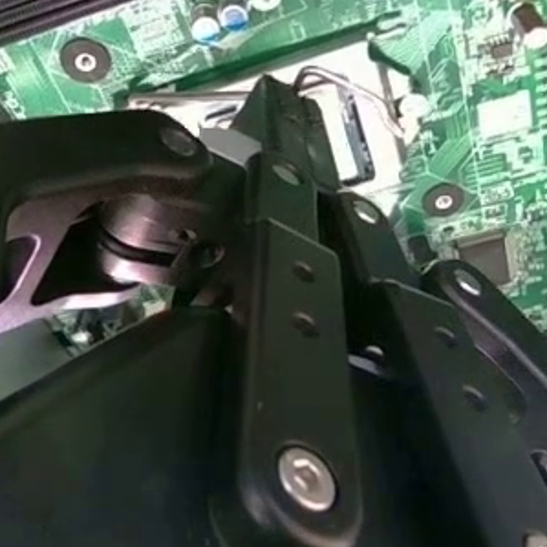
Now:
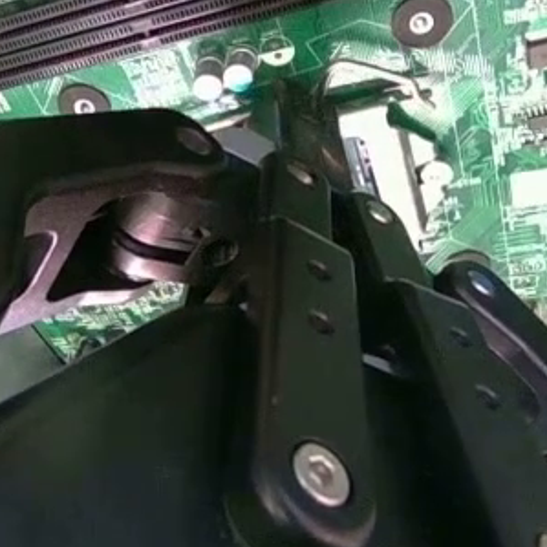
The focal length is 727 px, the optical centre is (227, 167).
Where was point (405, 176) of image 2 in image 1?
[385, 111]
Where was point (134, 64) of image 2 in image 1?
[133, 15]
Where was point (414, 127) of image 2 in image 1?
[391, 62]
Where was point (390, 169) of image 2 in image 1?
[372, 104]
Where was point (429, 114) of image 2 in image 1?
[404, 49]
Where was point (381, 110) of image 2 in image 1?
[362, 46]
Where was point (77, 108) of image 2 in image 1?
[79, 62]
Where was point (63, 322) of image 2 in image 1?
hidden
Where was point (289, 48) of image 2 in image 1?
out of view
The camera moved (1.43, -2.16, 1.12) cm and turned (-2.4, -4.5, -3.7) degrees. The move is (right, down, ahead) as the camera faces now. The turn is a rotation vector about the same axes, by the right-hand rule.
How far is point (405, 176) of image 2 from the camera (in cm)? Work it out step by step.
Match in image 1: (385, 111)
Lens distortion: small
Corrected for the turn = (385, 111) rotated by (2.4, 4.5, 3.7) degrees = (451, 91)
Disparity in y = 91 - 176 = -85 px
Pixels from centre = 91 - 167 = -76 px
Depth = (focal length * move down - pixels from centre * move ahead) / disparity = (727 * (-2.16) - (-76) * 1.12) / (-85) = (-1570.32 - (-85.12)) / (-85) = -1485.2 / (-85) = 17.5 cm
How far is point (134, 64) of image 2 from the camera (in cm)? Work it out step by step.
Match in image 1: (133, 15)
Lens distortion: small
Corrected for the turn = (133, 15) rotated by (2.4, 4.5, 3.7) degrees = (201, -20)
Disparity in y = -20 - 64 = -84 px
Pixels from centre = -20 - 167 = -187 px
Depth = (focal length * move down - pixels from centre * move ahead) / disparity = (727 * (-2.16) - (-187) * 1.12) / (-84) = (-1570.32 - (-209.44)) / (-84) = -1360.88 / (-84) = 16.2 cm
